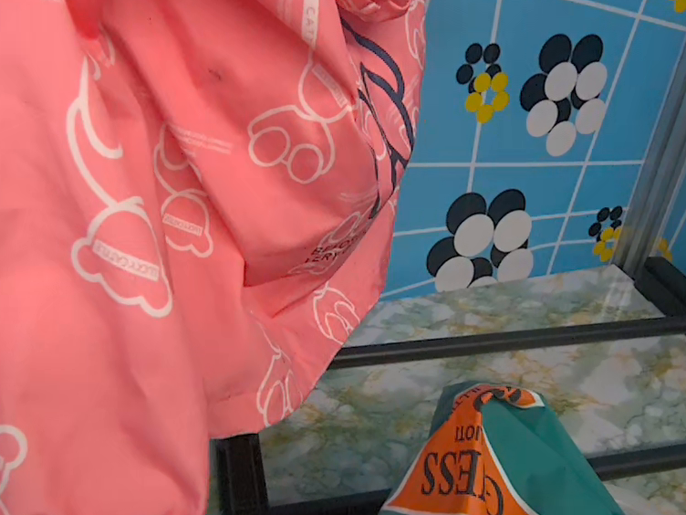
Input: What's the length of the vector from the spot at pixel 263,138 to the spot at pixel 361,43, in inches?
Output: 3.2 in.
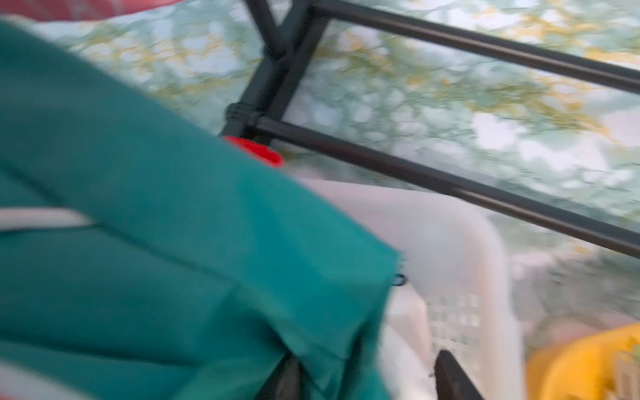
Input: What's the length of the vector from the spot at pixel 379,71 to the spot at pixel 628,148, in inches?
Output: 10.9 in.
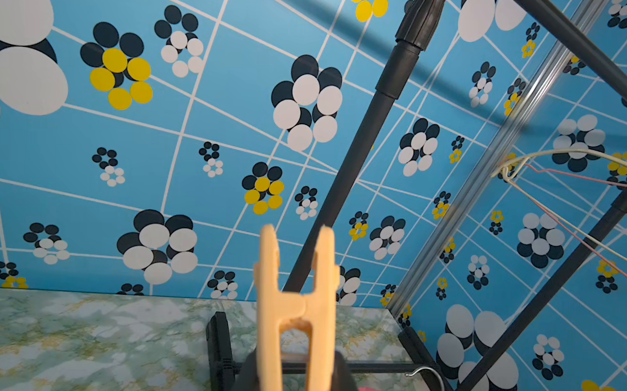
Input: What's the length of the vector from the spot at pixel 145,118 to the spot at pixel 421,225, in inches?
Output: 30.0 in.
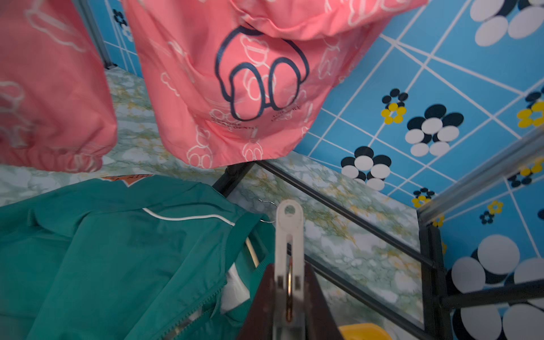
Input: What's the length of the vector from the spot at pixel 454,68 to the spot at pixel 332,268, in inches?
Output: 18.6 in.
